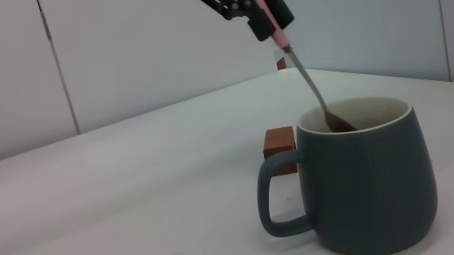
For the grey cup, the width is 117 millimetres.
